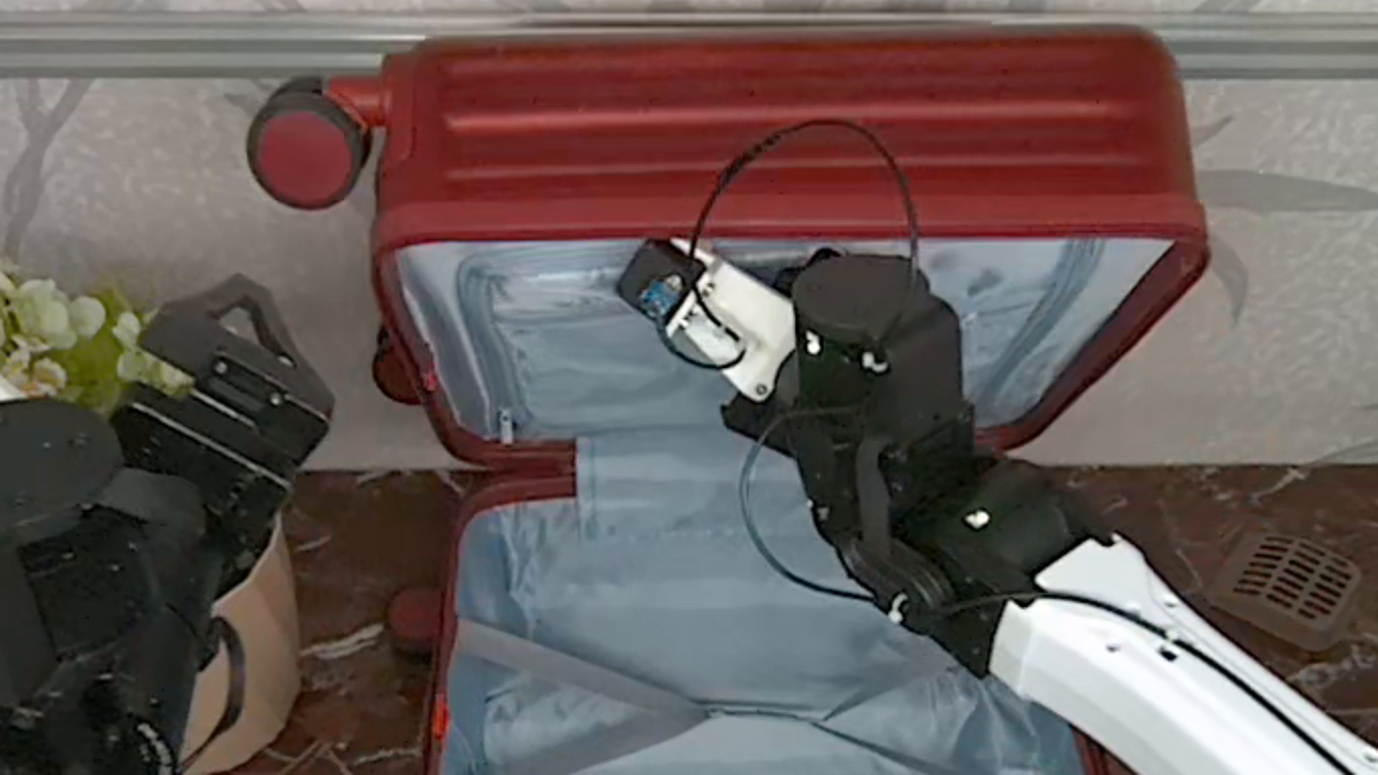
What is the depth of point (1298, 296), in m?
1.15
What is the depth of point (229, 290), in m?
0.56
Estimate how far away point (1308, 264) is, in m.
1.13
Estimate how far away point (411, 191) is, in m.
0.71
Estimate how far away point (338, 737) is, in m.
1.07
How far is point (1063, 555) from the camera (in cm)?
60.0
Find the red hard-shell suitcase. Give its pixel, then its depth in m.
(682, 741), 0.953 m
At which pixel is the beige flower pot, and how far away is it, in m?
(245, 668), 0.541 m
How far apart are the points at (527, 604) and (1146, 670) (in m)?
0.65
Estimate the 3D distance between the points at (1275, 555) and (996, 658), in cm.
63.8
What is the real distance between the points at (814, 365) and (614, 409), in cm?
37.8
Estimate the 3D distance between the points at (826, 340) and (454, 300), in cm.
28.7
